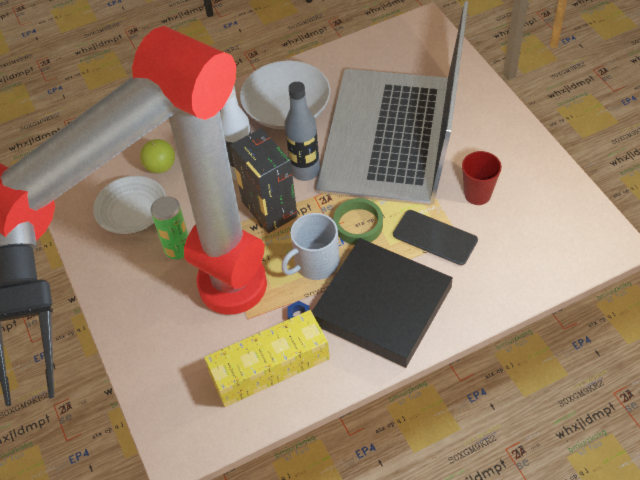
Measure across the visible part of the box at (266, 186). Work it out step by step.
Physical size ≈ 19.3 cm
Edge pixels: (255, 131), (275, 228)
Size in pixels = √((275 − 255)² + (228 − 131)²) = 99 px
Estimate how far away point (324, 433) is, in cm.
243.3
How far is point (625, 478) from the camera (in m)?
2.32
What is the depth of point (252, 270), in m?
1.58
